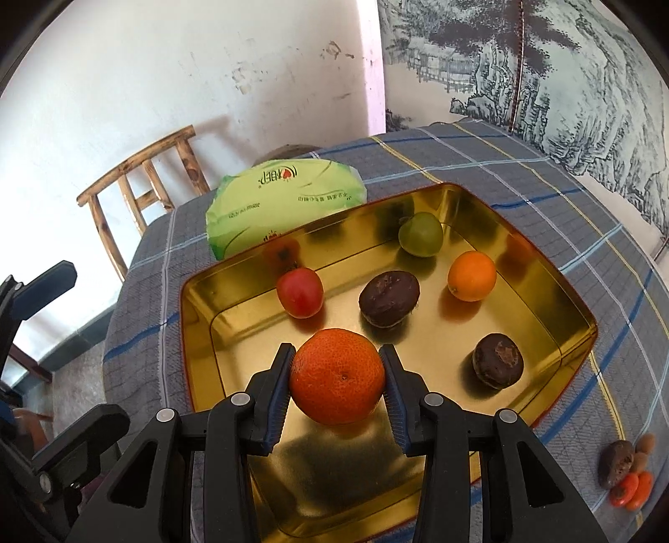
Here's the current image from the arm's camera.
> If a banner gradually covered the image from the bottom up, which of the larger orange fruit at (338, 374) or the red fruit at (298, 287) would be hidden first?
the larger orange fruit
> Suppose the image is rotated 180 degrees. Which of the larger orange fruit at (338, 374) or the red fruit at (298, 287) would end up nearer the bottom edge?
the red fruit
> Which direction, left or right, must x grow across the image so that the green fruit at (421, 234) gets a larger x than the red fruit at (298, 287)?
right
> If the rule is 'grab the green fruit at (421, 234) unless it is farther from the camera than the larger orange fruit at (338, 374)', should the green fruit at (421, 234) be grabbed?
no
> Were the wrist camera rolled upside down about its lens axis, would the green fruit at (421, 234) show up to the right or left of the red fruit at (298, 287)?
left
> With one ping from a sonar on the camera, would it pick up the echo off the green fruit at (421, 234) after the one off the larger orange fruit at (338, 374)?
yes
